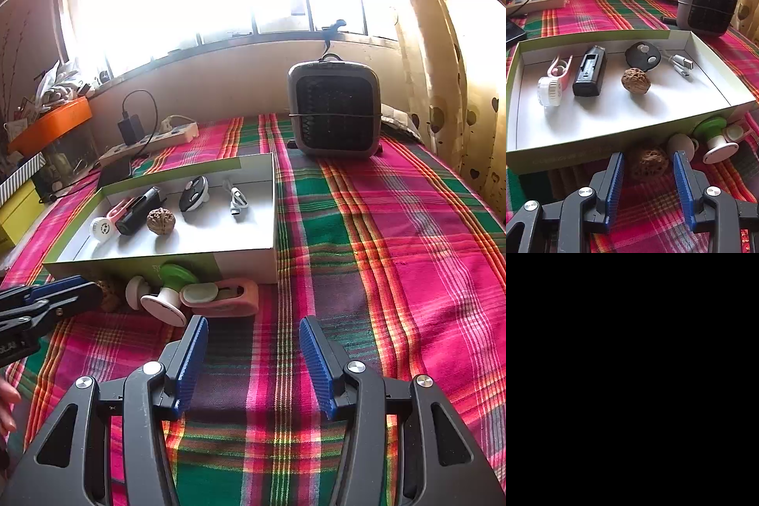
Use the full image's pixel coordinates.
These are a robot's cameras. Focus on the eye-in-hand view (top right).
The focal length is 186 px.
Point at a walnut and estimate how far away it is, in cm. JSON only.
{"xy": [635, 80], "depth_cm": 17.7}
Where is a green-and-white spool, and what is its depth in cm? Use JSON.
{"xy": [715, 135], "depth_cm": 15.4}
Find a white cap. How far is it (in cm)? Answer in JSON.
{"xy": [549, 93], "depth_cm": 14.4}
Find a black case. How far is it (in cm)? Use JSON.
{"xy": [589, 76], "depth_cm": 17.1}
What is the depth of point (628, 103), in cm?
18.6
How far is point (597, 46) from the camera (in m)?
0.220
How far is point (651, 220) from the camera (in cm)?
11.8
